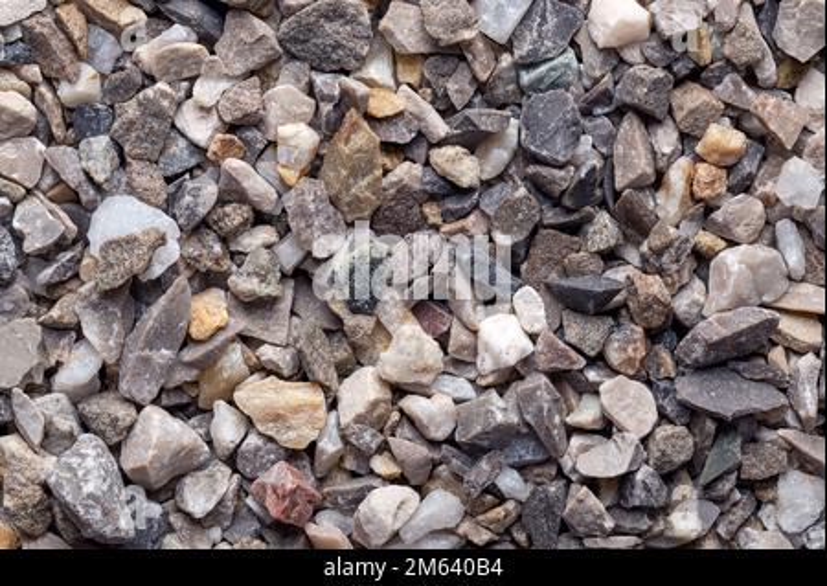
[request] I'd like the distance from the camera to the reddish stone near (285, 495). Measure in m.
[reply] 0.38
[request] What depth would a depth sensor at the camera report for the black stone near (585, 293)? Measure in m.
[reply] 0.39
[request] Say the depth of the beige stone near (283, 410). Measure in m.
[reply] 0.39
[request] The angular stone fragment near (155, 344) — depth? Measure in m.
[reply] 0.39
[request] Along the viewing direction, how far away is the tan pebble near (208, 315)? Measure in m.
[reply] 0.39
